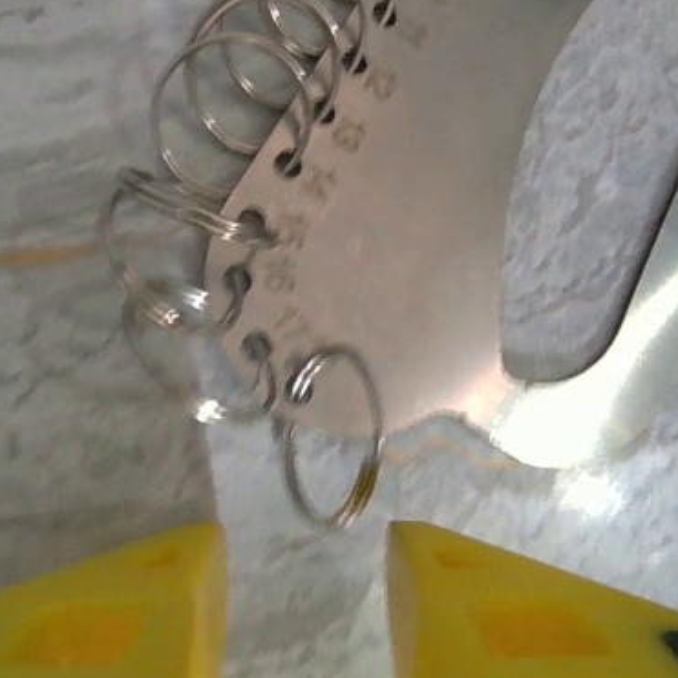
**Does the robot need to move its hand up or down, as its camera sees things, to point at the ringed metal plate located at (395, 167)? Tell me briefly.**
Up, in the image.

**Give me the depth of the ringed metal plate located at (395, 167). Tell me briefly.**
Somewhere near 11.2 cm.

